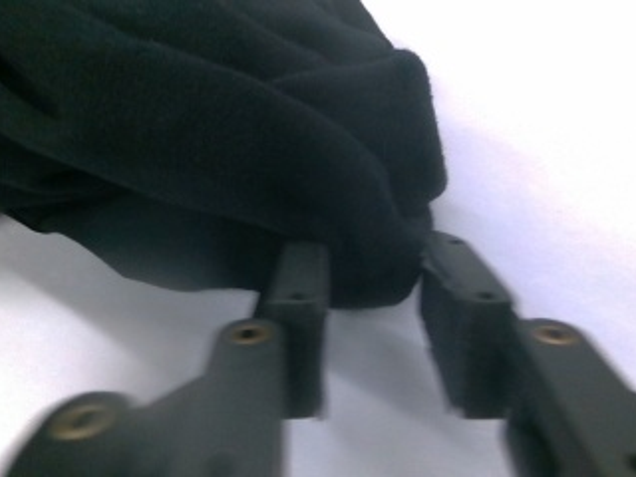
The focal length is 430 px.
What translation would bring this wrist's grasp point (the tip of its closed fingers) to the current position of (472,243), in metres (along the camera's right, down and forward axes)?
(0.042, -0.005, 0.041)

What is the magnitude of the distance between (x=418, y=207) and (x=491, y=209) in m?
0.05

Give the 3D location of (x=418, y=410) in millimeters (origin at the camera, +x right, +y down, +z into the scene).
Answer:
(29, 49, 122)

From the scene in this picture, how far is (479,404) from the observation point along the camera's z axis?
0.07m

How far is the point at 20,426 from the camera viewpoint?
0.14 meters

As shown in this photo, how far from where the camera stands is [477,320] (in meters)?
0.07

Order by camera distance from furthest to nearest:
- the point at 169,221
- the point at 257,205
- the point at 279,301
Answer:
the point at 169,221 → the point at 257,205 → the point at 279,301

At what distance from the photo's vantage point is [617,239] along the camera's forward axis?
14.6 cm

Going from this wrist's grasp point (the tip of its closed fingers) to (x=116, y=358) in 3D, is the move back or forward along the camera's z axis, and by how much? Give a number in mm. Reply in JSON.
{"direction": "forward", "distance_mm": 33}

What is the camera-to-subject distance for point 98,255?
13.1 cm

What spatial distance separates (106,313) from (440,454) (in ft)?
0.40

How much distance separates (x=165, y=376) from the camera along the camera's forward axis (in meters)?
0.14

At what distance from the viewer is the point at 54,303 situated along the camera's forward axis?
164 millimetres

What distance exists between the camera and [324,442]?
120 millimetres

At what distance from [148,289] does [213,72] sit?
102 mm

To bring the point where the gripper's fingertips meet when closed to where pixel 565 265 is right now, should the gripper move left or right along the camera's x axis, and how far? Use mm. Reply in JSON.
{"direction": "right", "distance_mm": 71}

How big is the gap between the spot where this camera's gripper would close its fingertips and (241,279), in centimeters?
3.7

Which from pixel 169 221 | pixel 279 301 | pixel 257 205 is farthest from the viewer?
pixel 169 221

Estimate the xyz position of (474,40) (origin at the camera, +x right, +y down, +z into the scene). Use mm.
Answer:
(87, -110, 235)

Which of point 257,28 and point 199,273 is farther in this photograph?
point 199,273

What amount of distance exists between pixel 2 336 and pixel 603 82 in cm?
27.6

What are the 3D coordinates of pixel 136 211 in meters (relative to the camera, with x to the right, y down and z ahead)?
(-0.049, -0.007, 0.118)

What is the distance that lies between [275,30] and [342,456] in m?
0.11

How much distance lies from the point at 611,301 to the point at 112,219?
153 millimetres

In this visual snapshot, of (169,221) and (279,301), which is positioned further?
(169,221)

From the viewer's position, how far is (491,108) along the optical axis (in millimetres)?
197

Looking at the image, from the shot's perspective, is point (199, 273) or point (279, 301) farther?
point (199, 273)
